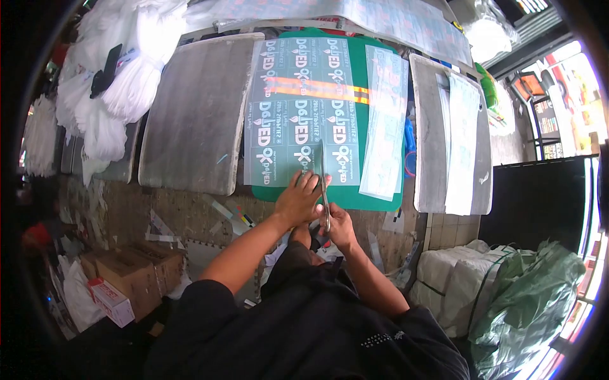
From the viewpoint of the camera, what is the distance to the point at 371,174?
19.59 inches

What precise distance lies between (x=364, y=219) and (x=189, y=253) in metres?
1.337

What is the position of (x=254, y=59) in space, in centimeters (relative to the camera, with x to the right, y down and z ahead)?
(-19.0, -39.9, 48.8)

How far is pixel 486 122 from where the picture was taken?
53.1 cm

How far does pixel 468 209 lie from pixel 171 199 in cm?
182.6

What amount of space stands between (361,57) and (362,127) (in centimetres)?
24.6

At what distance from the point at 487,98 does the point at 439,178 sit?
3.141 ft

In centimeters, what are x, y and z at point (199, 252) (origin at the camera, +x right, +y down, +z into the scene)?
(-86.3, 47.9, 120.2)

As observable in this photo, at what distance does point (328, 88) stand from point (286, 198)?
1.053ft

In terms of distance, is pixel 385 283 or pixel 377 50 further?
pixel 377 50

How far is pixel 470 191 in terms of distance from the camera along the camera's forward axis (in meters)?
0.524

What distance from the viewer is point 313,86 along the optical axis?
1.611 ft

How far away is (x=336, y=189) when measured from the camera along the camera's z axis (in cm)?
49.8

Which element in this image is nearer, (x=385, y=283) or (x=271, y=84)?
(x=385, y=283)

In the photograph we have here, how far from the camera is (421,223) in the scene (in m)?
1.362

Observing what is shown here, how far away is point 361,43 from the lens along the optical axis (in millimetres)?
508

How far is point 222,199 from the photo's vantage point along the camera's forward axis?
1.285 m

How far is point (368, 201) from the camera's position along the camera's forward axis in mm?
505

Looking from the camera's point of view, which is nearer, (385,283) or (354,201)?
(385,283)

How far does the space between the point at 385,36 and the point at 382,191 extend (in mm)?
542

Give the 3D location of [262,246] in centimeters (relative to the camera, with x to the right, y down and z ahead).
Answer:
(-11.2, 12.3, 38.4)
